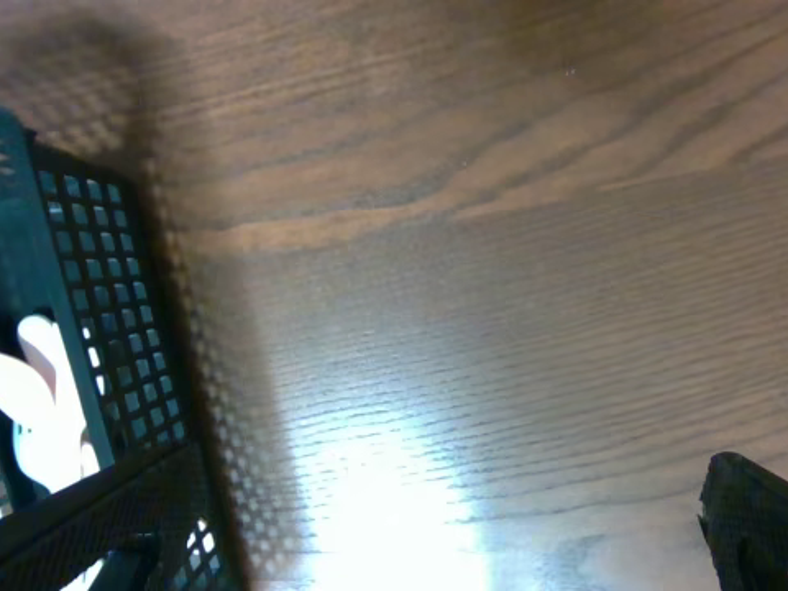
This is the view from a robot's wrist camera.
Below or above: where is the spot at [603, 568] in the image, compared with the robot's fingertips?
below
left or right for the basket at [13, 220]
left
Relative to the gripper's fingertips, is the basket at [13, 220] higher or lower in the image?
higher
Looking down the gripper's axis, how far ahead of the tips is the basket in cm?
19.9 cm
